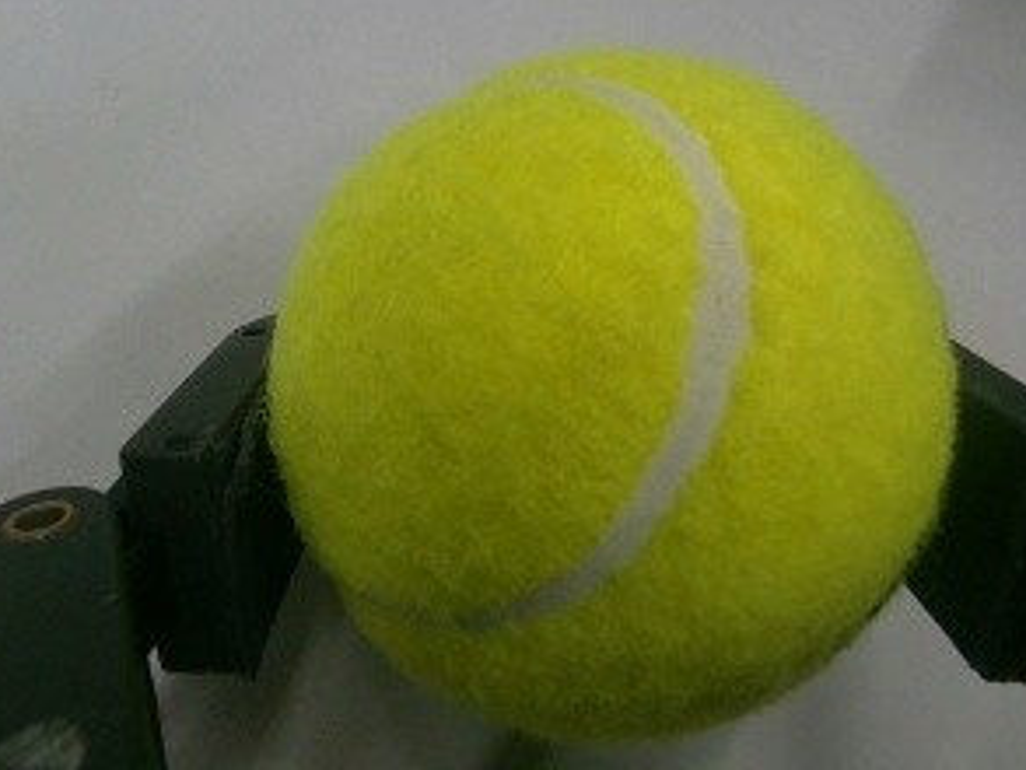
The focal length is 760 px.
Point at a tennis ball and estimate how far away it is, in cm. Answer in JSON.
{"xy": [614, 372], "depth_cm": 4.3}
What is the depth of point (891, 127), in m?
0.157
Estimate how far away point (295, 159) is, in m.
0.126
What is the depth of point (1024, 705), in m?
0.111
